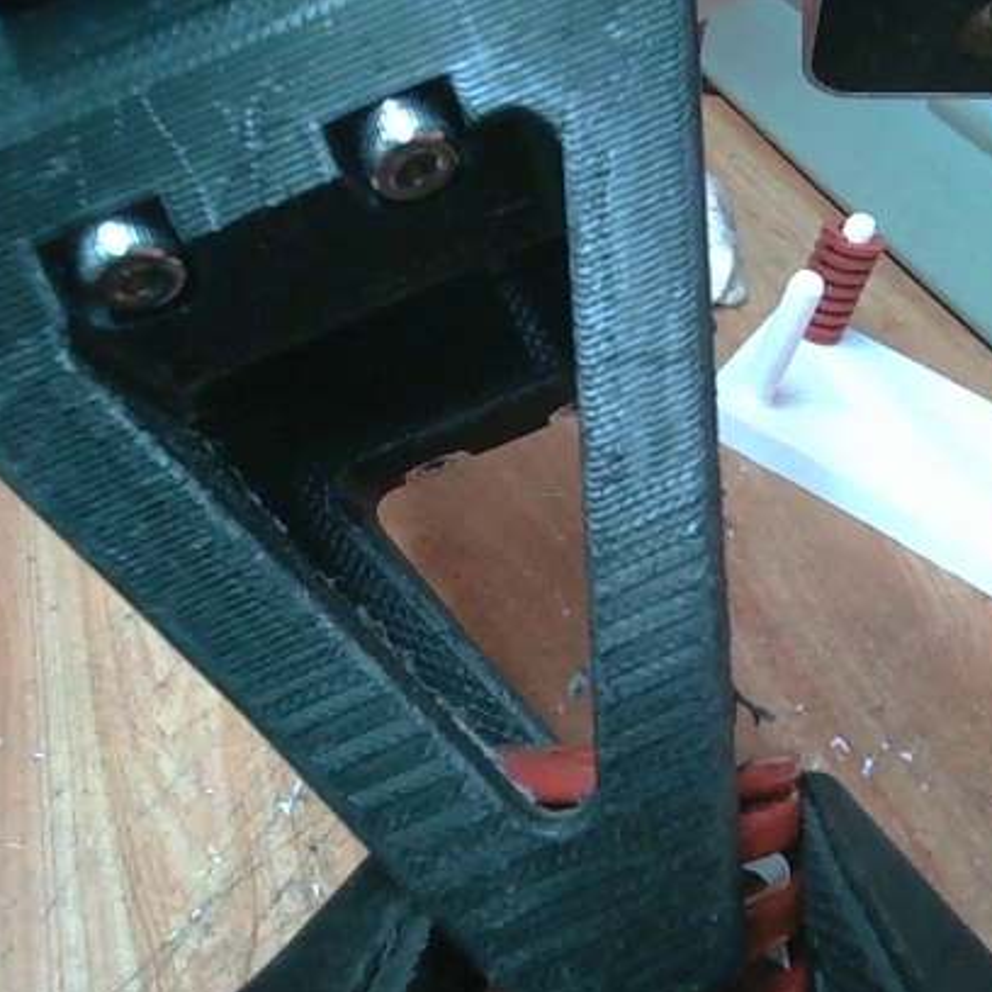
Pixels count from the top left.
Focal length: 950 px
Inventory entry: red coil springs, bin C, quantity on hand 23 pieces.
Question: Estimate the straight-line distance from the gripper tips to the small spring at x=842, y=275. (in millimeters) No need to be exact. Just the number.
Answer: 373

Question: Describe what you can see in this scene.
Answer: A black ridged gripper fills much of the view, with red coils visible between its parts near the bottom. Behind it, a white base with two upright pegs sits on a wooden surface, and one of the pegs has a red spring on it. Small pale scraps are scattered over the wood, and a pale green surface is at the upper right.

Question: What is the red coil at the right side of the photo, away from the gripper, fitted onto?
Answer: A white upright peg

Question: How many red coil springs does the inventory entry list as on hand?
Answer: The entry lists 23 pieces on hand.

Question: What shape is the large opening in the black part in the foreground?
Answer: Roughly triangular, with rounded corners

